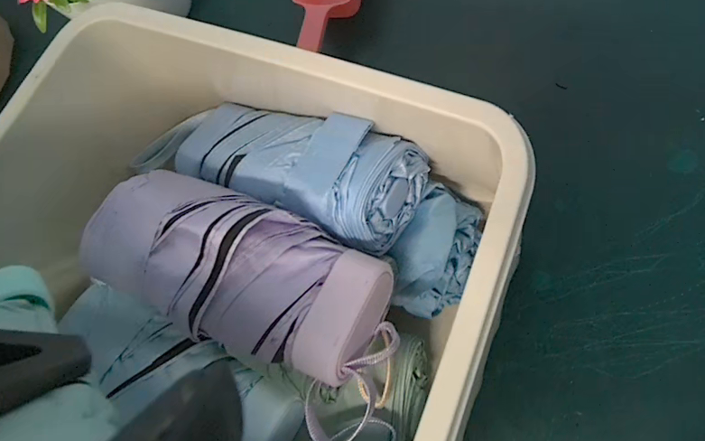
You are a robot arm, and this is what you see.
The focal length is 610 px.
(1) depth of the mint umbrella seen at (x=10, y=300)
Solution: 295 mm
(2) I need to know if the point at (x=699, y=333) is closer than 160 mm to the camera. (yes/no)
Solution: No
(3) Work out which of the point at (x=333, y=337) and the point at (x=519, y=38) is closer to the camera.
Solution: The point at (x=333, y=337)
(4) What's the 3D distance the point at (x=86, y=329) to the mint umbrella seen at (x=10, y=300)?
Solution: 134 mm
(5) Could you check if the point at (x=378, y=438) is closer to the camera than 200 mm? (yes/no)
Solution: No
(6) Which is nearer to the camera, would you say: the point at (x=689, y=306) or the point at (x=86, y=329)?
Solution: The point at (x=689, y=306)
(7) Can you tell how far the point at (x=13, y=434) is from the camera?
Solution: 241 mm
(8) Roughly how far is the point at (x=333, y=337) from the point at (x=689, y=306) in the actual scene?
Solution: 211 mm
